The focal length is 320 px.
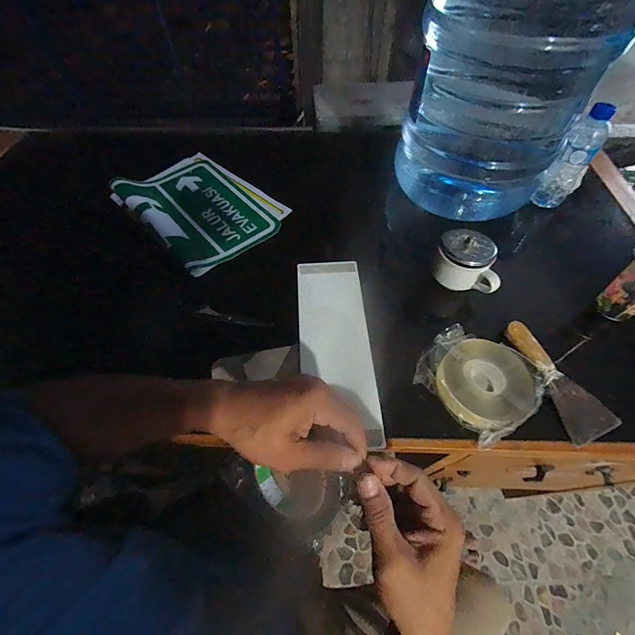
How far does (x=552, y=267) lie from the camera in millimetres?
678

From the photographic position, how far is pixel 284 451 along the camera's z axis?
259mm

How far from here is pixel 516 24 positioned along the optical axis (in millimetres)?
405

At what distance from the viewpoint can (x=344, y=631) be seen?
45.5 centimetres

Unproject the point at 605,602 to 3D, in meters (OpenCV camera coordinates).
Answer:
(0.794, 0.786, 0.881)

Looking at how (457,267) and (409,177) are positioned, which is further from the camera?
(409,177)

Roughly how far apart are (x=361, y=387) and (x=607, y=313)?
357mm

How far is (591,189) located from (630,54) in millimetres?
2000

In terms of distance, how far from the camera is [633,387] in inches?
19.16

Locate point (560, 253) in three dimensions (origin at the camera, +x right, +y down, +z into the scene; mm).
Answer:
(507, -133, 667)

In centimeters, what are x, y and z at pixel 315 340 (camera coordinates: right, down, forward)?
(-0.4, 3.4, 46.2)

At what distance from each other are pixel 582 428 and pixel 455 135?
0.468 m

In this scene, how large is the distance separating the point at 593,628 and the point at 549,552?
17.2 cm

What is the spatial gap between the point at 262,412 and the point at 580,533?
4.029 ft

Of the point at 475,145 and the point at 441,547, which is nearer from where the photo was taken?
the point at 441,547

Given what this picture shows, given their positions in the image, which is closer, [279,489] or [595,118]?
[279,489]

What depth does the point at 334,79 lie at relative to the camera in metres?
0.823

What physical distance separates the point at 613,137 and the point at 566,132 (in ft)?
4.041

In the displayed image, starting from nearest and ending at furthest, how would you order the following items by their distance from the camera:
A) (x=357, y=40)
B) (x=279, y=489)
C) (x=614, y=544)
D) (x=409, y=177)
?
(x=279, y=489), (x=409, y=177), (x=357, y=40), (x=614, y=544)

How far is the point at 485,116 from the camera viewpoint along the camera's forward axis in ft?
1.619

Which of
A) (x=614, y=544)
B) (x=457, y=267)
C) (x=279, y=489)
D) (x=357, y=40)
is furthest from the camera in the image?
(x=614, y=544)

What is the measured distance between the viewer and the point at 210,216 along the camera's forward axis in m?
0.605

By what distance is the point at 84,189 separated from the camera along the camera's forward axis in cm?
58.2
